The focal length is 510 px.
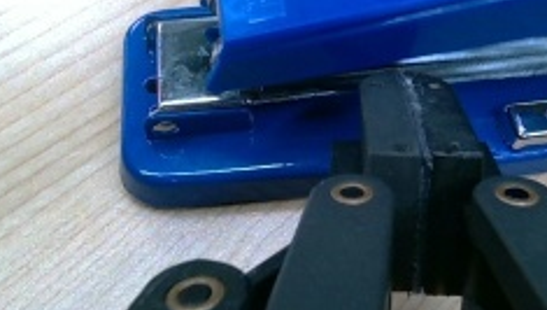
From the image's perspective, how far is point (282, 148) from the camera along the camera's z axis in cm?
11.0

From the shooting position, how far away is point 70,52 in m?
0.14

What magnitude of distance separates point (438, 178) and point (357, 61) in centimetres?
3.5

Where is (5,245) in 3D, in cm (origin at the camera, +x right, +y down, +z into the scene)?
(-5.3, 1.8, 11.2)

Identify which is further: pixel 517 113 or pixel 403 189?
pixel 517 113

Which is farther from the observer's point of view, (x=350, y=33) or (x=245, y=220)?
(x=245, y=220)

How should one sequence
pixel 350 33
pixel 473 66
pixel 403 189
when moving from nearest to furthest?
pixel 403 189 < pixel 350 33 < pixel 473 66

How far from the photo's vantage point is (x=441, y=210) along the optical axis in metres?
0.07

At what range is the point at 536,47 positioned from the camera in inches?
4.36

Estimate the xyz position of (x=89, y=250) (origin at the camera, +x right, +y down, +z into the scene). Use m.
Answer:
(-0.037, 0.019, 0.112)

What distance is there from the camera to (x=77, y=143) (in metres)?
0.12

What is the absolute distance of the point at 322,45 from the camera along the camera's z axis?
0.301 feet

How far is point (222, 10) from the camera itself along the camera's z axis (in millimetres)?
95

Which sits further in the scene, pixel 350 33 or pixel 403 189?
pixel 350 33

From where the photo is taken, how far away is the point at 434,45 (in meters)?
0.09

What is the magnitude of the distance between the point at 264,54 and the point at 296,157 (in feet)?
0.09

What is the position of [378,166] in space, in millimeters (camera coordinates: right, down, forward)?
(14, 2, 66)

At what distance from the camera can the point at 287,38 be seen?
9.1cm

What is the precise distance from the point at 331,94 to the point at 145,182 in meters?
0.04

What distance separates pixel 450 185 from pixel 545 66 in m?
0.07

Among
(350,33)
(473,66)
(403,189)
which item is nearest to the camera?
(403,189)

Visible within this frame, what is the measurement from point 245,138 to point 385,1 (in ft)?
0.14

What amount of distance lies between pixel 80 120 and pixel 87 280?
3.8cm
